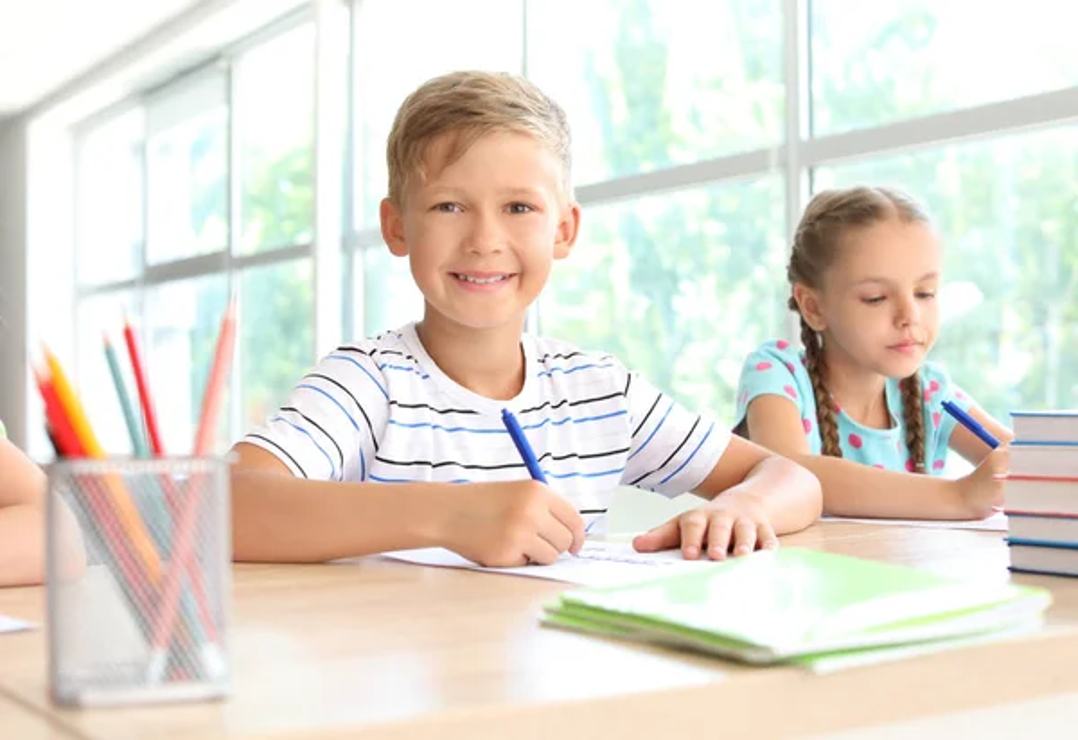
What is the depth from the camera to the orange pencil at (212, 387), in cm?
57.7
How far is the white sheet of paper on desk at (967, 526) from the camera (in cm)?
137.5
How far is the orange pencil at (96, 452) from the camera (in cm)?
54.1
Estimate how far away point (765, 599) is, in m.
0.676
